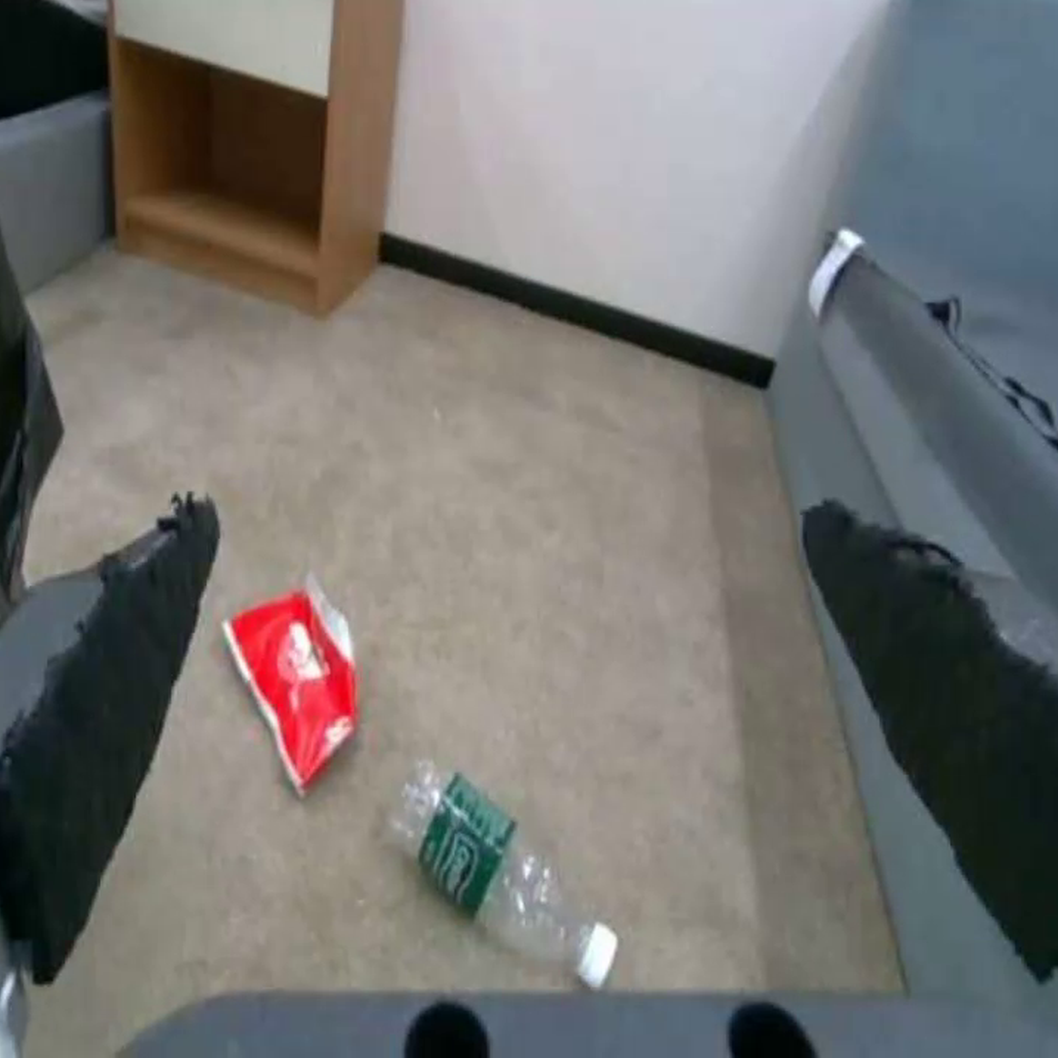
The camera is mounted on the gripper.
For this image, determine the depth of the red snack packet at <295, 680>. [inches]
24.4 inches
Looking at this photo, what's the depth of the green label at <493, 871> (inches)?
20.6 inches
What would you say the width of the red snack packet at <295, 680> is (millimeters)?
87 millimeters
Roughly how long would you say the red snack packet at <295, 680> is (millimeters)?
146 millimeters
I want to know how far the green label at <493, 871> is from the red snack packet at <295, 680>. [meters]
0.211 meters
